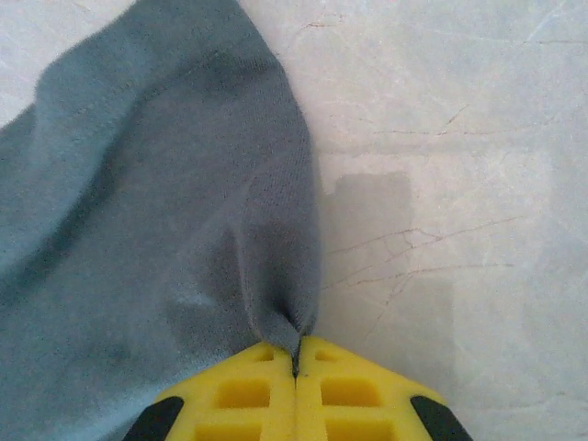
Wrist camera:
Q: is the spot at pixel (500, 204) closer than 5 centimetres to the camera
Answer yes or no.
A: No.
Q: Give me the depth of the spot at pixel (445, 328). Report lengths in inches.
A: 3.9 inches.
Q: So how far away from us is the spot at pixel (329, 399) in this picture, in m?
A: 0.073 metres.
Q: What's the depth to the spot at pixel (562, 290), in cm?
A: 9.3 centimetres.
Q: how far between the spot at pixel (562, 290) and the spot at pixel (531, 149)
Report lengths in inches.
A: 1.5 inches.
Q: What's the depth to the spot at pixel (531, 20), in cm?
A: 9.2 centimetres.
